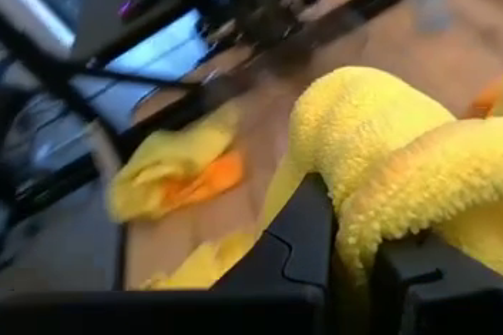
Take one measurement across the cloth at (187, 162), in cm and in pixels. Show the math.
Actual span ≈ 20.5 cm
Endpoints: (110, 194), (230, 146)
Span in pixels = √((230 - 110)² + (194 - 146)²) = 129 px
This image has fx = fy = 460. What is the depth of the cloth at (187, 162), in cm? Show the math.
Distance from the camera = focal length × actual span / span in pixels = 460 × 20.5 / 129 = 73.1 cm
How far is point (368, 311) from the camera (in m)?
0.079
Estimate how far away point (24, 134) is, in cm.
99.3
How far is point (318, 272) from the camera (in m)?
0.062
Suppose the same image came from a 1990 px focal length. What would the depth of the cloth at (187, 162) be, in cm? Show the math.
Distance from the camera = focal length × actual span / span in pixels = 1990 × 20.5 / 129 = 316.2 cm
